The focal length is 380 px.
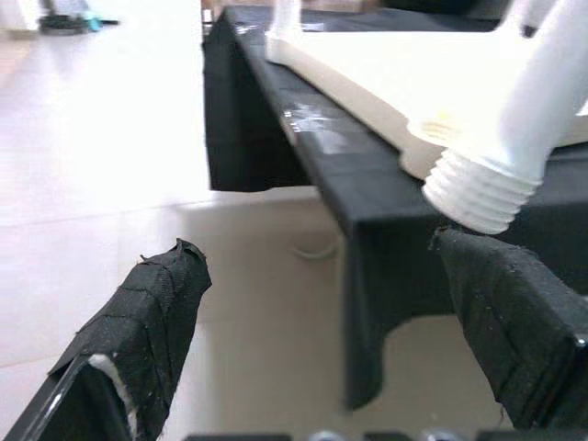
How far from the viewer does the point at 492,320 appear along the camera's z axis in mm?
80

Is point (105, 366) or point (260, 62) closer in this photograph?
point (105, 366)

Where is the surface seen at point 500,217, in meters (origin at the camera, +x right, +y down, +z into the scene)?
(0.134, -0.003, 0.243)

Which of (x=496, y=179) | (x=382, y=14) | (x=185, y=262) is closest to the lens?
(x=185, y=262)

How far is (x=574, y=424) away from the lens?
2.46 inches

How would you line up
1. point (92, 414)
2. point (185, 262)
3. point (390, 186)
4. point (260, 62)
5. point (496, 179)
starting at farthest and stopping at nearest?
point (260, 62) → point (390, 186) → point (496, 179) → point (185, 262) → point (92, 414)

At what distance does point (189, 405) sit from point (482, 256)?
897 mm

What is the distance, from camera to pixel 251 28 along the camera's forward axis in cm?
72.5

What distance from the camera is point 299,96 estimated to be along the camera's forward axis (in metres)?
0.46

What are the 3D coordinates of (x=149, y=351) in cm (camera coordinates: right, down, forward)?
(-2.8, 2.5, 7.0)

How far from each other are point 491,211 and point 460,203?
19 mm

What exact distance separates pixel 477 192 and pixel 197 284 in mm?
204

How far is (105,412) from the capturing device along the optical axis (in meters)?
0.06

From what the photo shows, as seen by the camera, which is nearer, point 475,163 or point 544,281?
point 544,281

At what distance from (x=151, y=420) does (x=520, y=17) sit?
2.930ft

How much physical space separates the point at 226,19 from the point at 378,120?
629mm

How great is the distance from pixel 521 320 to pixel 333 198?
0.24m

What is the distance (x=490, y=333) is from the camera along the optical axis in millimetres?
81

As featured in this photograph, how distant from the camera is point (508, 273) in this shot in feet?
0.24

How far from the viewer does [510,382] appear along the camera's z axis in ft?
0.24

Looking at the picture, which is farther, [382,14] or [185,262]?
[382,14]

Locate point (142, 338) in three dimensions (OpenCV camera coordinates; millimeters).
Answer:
(-28, 21, 68)

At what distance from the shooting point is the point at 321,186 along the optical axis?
0.34m
